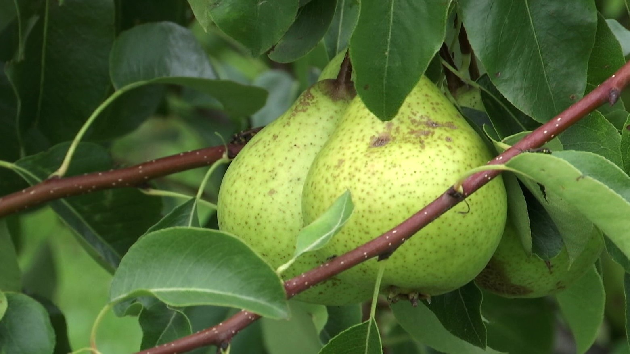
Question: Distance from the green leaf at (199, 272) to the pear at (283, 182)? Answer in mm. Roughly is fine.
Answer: 65 millimetres

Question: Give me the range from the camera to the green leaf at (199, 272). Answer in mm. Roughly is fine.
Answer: 453 millimetres

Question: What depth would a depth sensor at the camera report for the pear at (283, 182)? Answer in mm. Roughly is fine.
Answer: 502 millimetres

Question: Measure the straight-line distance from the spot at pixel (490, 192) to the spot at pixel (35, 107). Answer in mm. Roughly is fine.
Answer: 291 millimetres

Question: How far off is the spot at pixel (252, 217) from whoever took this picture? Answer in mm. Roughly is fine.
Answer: 503 millimetres

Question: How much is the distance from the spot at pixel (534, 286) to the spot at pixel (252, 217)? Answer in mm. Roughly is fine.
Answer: 124 millimetres

